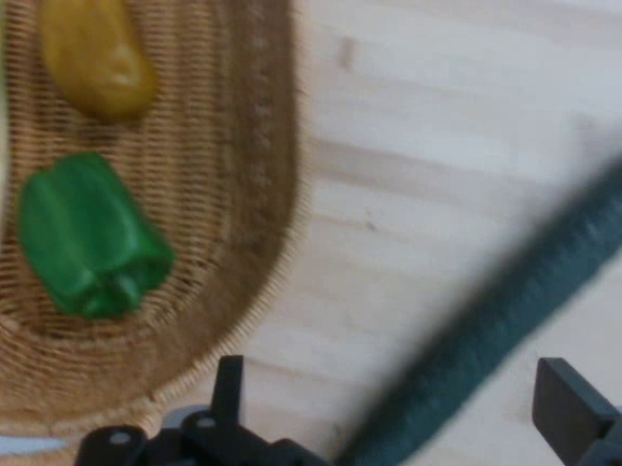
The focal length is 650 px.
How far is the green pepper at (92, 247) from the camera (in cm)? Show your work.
Real span ≈ 8.8 cm
Endpoints: (38, 173), (136, 308)
Apparent span = √((136 - 38)² + (308 - 173)²) = 167 px
Depth = focal length · real span / apparent span = 650 · 8.8 / 167 = 34.3 cm
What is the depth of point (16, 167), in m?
0.399
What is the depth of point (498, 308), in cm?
34.5
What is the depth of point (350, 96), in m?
0.401
